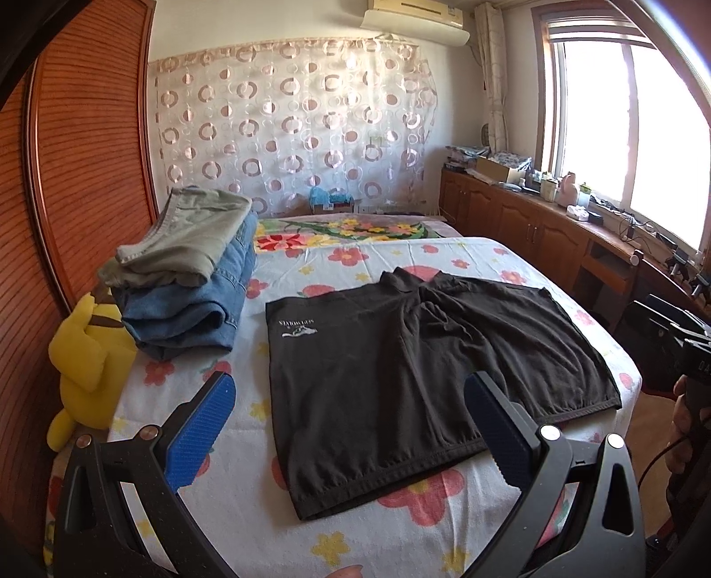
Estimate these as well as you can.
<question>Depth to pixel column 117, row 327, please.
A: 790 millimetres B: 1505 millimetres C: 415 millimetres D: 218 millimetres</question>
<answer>C</answer>
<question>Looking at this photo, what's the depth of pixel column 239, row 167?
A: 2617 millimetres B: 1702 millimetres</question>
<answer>B</answer>
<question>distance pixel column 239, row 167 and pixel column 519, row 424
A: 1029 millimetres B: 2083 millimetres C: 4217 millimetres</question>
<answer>B</answer>
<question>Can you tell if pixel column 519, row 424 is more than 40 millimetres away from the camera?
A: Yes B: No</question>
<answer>A</answer>
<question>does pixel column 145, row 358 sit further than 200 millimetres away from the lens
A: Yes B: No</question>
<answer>A</answer>
